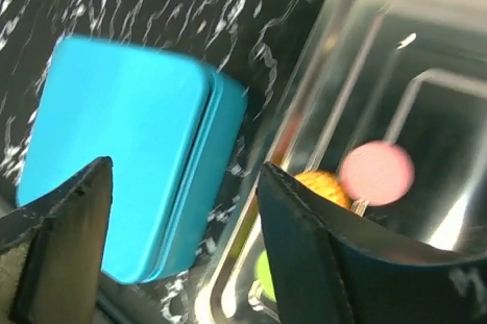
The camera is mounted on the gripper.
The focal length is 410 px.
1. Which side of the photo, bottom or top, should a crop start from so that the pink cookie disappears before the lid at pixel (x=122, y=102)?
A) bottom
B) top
A)
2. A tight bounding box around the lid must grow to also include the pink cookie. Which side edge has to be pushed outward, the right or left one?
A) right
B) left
A)
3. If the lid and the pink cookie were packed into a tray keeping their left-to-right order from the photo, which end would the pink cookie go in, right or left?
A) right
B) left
A)
